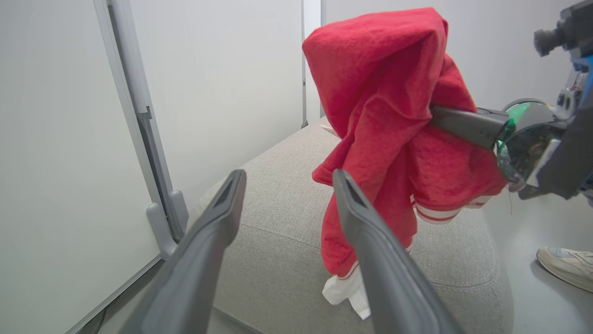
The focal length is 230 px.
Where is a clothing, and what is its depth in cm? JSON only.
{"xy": [383, 70], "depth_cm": 15.2}
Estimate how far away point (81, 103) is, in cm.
45.0
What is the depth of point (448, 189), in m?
0.182
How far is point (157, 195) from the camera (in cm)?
64.3
